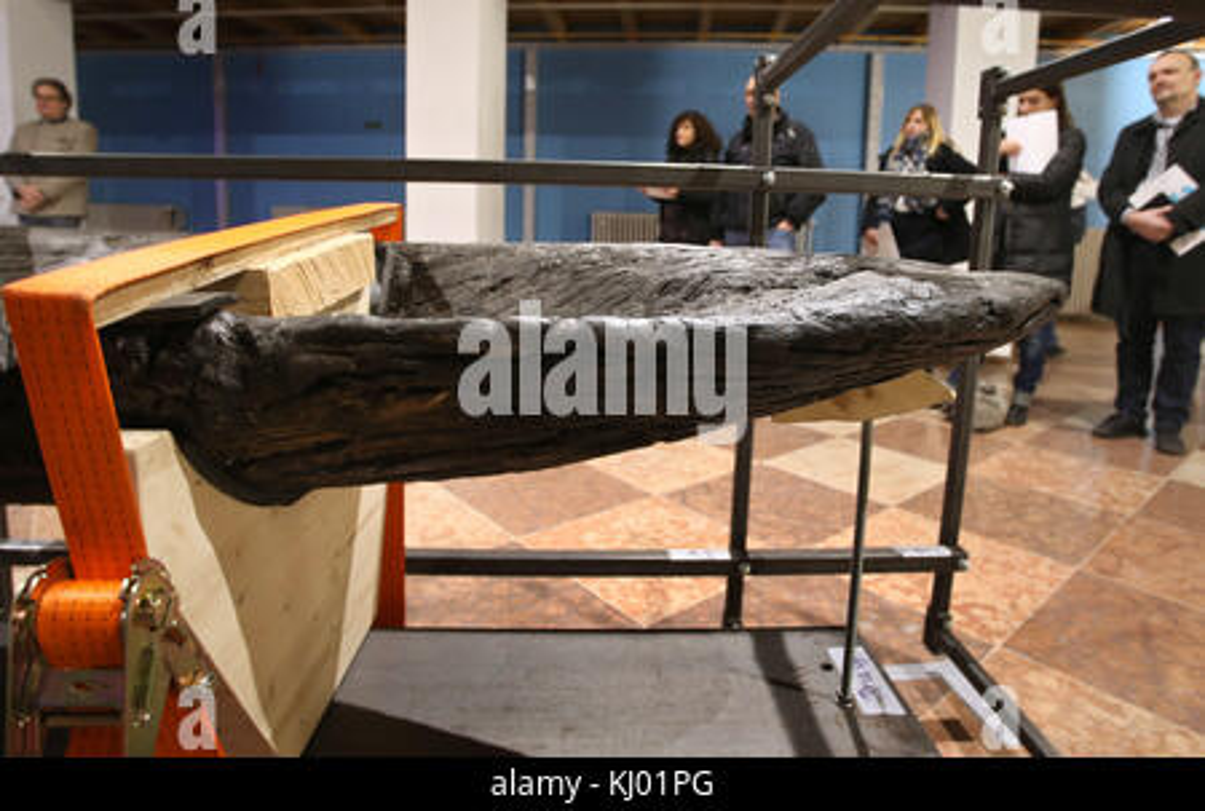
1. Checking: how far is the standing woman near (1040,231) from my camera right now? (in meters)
About 4.971 m.
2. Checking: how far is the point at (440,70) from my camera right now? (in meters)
About 6.113 m.
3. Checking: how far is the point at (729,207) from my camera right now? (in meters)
About 5.122 m.
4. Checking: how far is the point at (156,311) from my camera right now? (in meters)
About 1.659 m.
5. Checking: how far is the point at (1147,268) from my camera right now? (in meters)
About 4.791 m.
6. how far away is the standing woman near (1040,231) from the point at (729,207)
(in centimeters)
About 146.1 cm.
